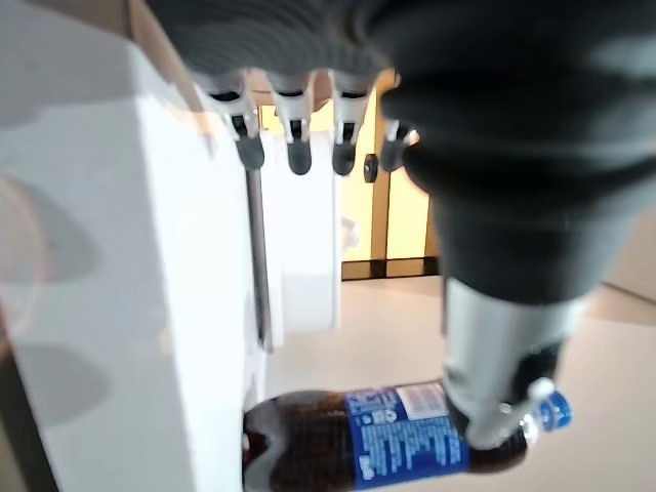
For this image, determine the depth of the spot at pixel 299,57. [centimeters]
approx. 7.2 centimeters
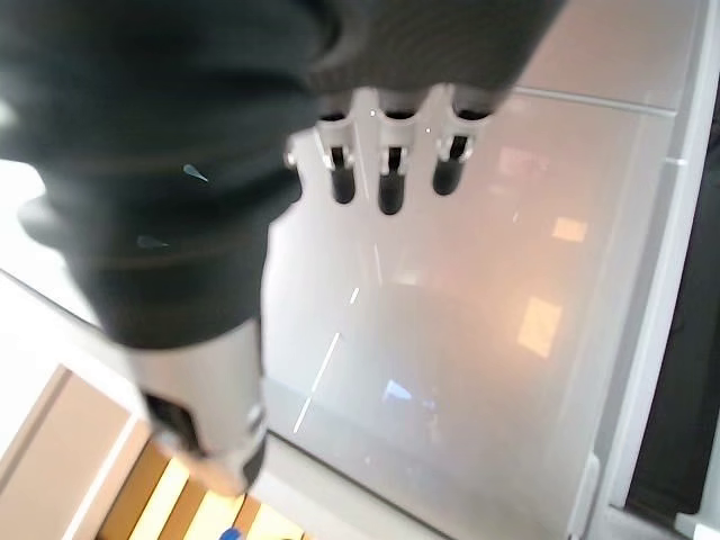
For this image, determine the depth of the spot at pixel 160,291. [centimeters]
approx. 6.4 centimeters
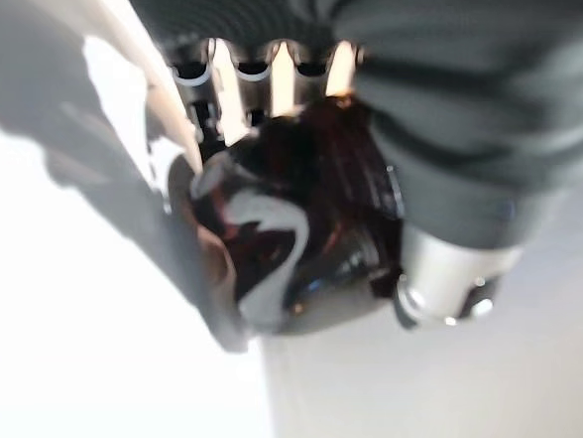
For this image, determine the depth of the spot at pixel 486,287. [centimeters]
approx. 7.8 centimeters
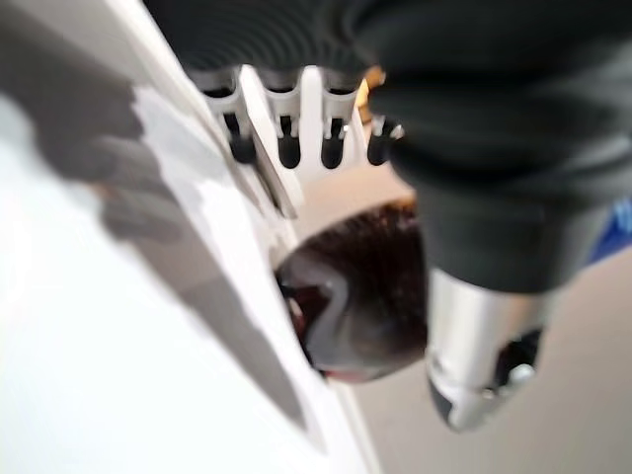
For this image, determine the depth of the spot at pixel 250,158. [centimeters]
approx. 15.8 centimeters
